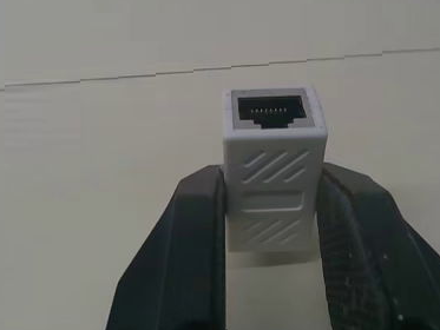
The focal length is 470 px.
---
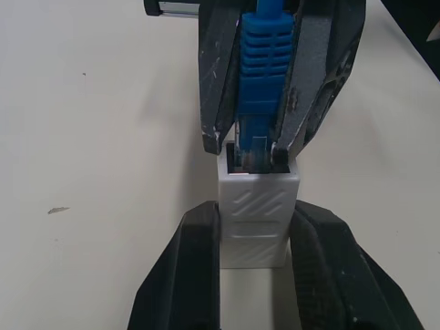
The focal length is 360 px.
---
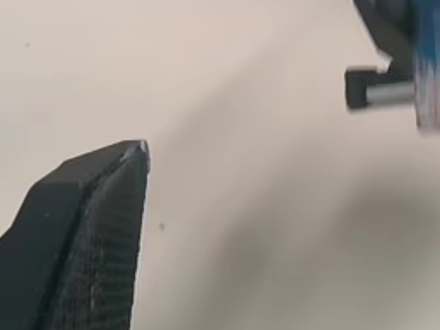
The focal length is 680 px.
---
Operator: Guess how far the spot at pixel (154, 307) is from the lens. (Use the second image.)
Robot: 63 mm.
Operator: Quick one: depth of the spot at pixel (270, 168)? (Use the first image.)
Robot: 93 mm.
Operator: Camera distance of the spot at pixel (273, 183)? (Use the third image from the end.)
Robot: 96 mm.
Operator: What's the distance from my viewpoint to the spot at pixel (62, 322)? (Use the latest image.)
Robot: 67 mm.
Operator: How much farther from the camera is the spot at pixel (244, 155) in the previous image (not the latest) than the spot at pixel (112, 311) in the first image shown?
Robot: 23 mm.
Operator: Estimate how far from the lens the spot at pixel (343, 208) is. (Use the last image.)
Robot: 291 mm.
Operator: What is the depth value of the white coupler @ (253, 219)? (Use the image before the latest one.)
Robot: 92 mm.
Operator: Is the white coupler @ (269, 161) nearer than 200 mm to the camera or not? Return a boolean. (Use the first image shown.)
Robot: True
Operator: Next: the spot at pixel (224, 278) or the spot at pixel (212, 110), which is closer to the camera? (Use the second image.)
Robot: The spot at pixel (212, 110).
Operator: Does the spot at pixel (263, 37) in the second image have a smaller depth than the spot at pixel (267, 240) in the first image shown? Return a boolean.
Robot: True
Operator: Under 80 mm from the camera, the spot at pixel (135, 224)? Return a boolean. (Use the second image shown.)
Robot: False
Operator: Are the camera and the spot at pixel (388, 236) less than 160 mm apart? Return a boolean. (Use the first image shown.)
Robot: True
